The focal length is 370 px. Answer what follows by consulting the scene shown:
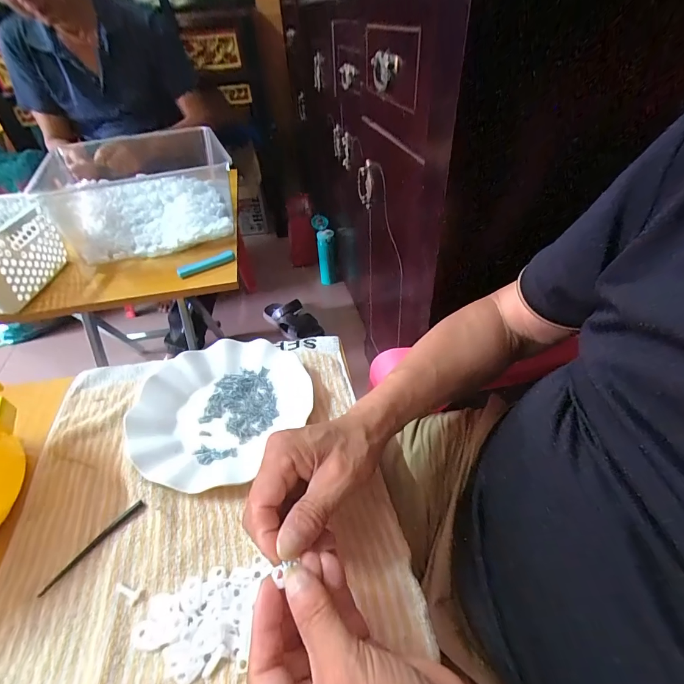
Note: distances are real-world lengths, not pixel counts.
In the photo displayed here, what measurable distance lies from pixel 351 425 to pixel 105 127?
1.308 m

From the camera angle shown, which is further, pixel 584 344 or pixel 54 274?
pixel 54 274

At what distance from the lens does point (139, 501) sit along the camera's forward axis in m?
0.328

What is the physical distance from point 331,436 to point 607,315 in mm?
209

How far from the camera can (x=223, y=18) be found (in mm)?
1303

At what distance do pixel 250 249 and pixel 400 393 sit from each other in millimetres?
1327

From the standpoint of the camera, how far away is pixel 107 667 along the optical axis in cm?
24.5

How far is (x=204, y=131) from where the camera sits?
0.750 meters

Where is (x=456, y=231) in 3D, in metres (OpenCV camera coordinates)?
(0.166, -0.160, 0.534)

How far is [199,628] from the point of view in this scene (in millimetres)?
253

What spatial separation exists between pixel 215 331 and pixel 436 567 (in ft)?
3.341

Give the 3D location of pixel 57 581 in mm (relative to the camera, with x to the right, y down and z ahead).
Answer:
(-221, 186, 286)

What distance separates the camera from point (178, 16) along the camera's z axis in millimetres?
1175

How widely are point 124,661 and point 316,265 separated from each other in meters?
1.470

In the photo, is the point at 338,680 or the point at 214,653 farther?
the point at 214,653

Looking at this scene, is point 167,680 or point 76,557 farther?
point 76,557

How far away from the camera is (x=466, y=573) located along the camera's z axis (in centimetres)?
32.4

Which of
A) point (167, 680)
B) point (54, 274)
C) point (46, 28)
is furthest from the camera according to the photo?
point (46, 28)

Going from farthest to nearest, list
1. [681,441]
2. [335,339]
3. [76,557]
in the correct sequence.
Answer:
[335,339]
[76,557]
[681,441]

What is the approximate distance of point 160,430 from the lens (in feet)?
1.235

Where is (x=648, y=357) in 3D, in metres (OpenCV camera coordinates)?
(0.181, 0.009, 0.218)

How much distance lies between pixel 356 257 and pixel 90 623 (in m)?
1.383

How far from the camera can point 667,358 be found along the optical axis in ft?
0.685
